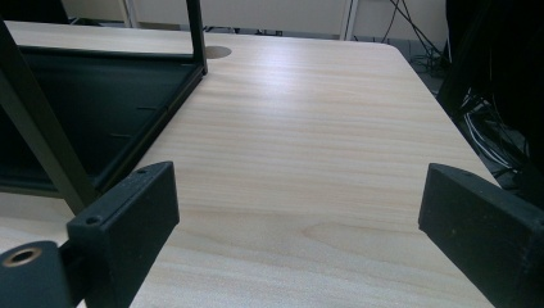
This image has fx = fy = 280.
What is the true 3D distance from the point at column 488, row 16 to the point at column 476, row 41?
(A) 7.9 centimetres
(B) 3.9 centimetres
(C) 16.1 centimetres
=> A
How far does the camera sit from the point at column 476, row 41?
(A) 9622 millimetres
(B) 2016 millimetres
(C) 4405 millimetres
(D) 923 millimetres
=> D
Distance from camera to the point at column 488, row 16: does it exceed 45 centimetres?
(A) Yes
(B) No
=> A
